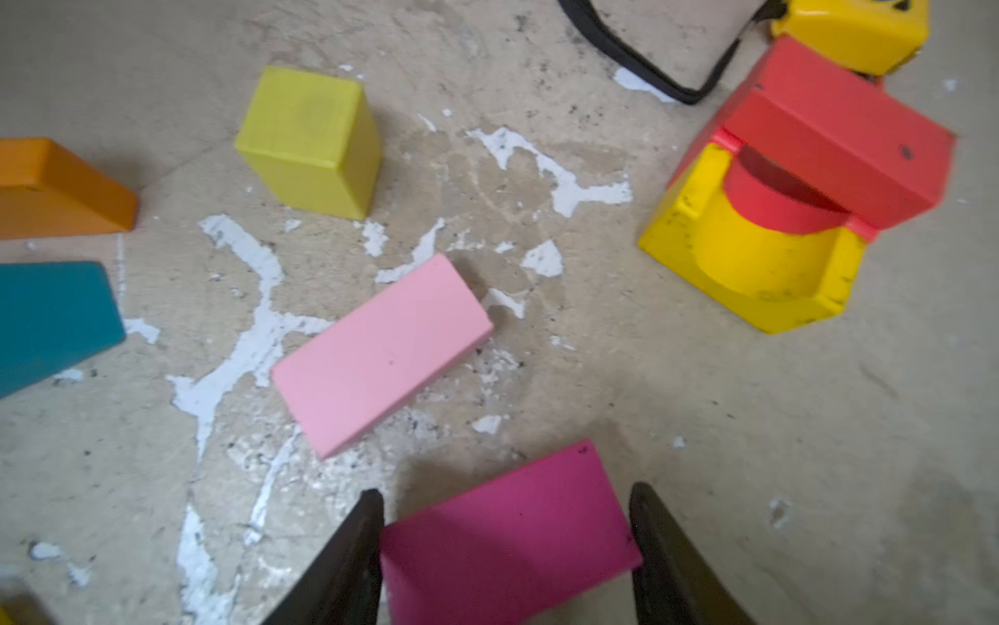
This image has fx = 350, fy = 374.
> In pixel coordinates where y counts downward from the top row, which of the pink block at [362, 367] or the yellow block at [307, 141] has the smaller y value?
The yellow block.
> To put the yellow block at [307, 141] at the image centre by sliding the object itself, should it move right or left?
Right.
